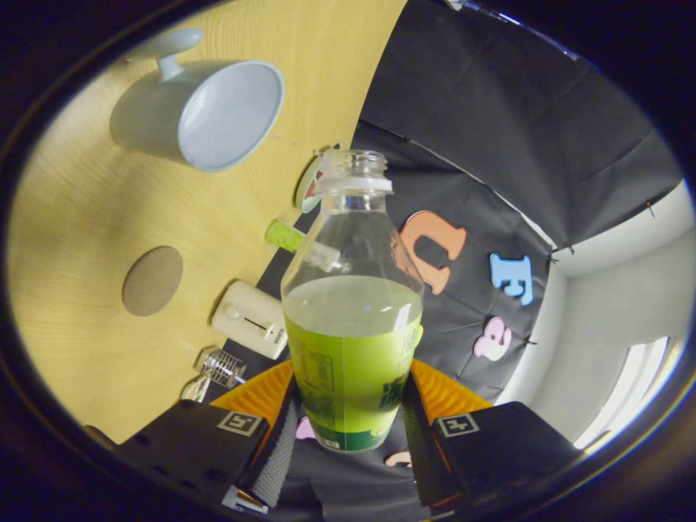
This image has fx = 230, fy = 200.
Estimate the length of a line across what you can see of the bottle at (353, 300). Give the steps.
True size: about 5.6 cm
Opposite edges: (282, 299), (422, 302)
Size in pixels = sqrt((422 - 282)^2 + (302 - 299)^2) = 140 px
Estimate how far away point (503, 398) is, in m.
1.027
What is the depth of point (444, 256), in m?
0.886
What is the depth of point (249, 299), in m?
0.409
